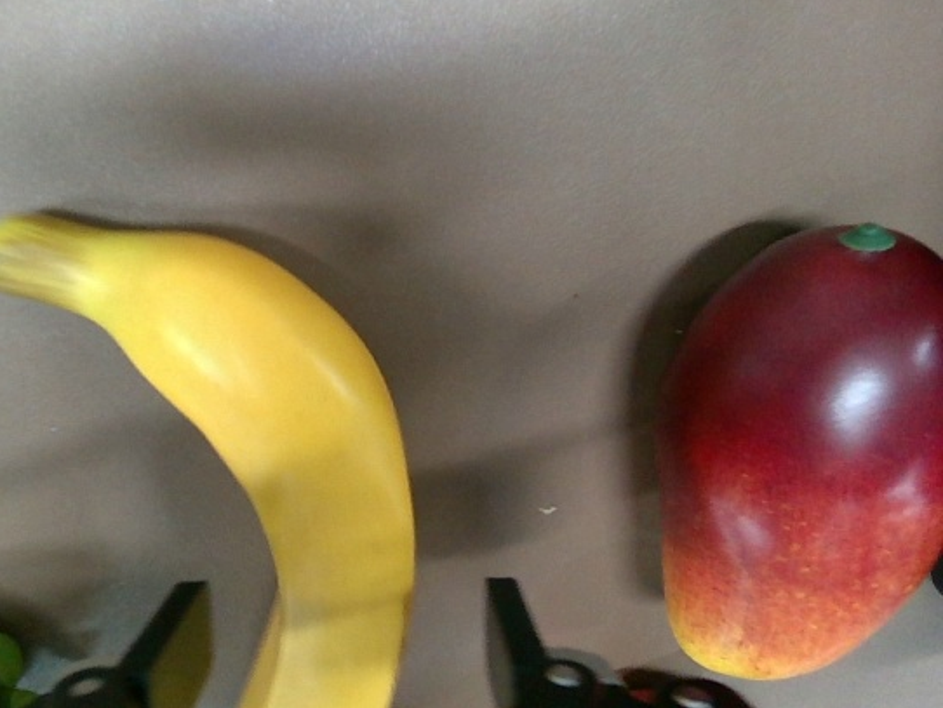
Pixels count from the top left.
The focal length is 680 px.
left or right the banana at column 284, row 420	left
